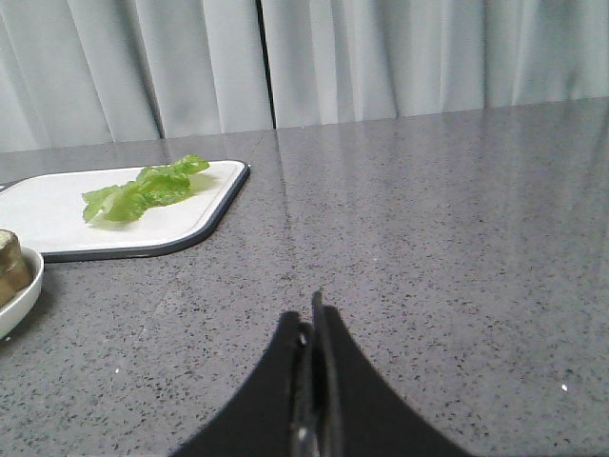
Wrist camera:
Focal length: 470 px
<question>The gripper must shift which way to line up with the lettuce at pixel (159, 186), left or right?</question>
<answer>Left.</answer>
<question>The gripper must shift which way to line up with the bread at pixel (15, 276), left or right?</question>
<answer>Left.</answer>
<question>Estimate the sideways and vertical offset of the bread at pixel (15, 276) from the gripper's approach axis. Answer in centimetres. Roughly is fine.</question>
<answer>Left 21 cm; down 9 cm.</answer>
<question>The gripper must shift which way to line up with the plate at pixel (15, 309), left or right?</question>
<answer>Left.</answer>
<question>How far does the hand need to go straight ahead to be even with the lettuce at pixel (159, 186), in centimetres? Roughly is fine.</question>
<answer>Approx. 37 cm.</answer>
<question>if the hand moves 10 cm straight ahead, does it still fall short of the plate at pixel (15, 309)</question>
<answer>Yes.</answer>
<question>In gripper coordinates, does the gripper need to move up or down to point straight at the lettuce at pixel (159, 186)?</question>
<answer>Down.</answer>
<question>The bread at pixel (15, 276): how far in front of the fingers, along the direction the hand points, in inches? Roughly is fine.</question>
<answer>Approx. 8 in.</answer>
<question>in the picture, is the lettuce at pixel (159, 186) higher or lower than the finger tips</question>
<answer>Higher.</answer>
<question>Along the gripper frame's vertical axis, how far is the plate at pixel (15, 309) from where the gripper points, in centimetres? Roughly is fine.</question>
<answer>Down 9 cm.</answer>
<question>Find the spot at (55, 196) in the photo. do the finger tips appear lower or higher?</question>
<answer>Lower.</answer>
